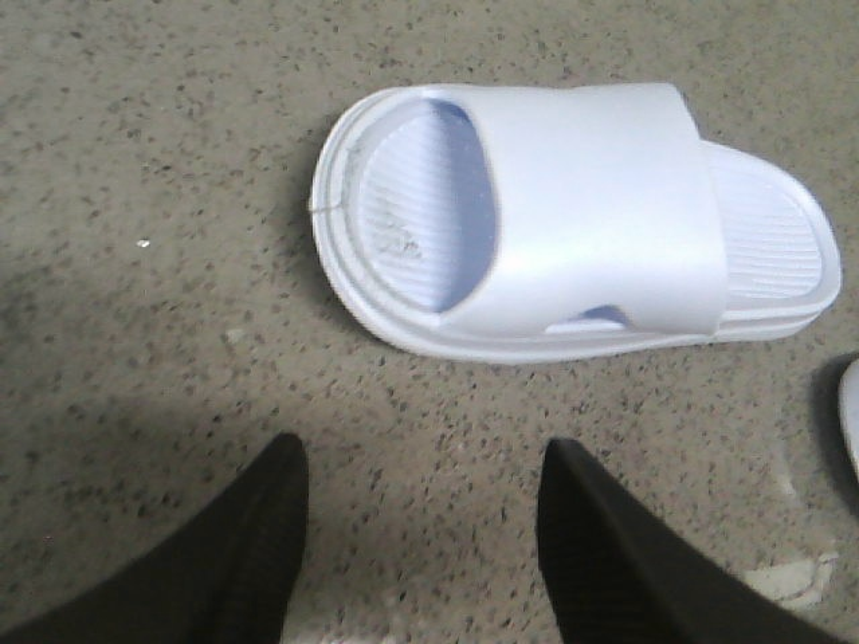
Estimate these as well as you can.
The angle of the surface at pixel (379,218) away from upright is 70 deg.
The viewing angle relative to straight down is 32 deg.
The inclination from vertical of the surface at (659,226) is 77 deg.
